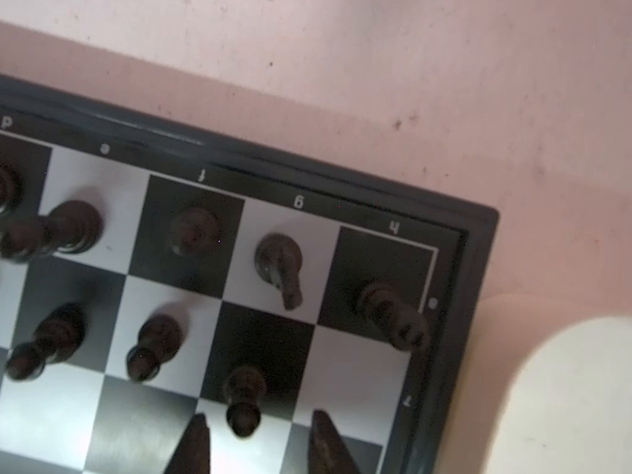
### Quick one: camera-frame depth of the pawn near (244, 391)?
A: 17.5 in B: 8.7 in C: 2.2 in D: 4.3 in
D

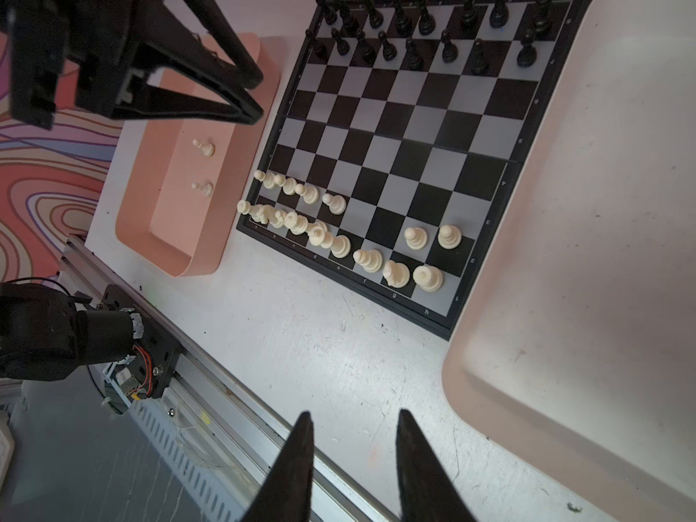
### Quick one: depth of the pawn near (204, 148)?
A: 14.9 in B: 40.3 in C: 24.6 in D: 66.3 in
A

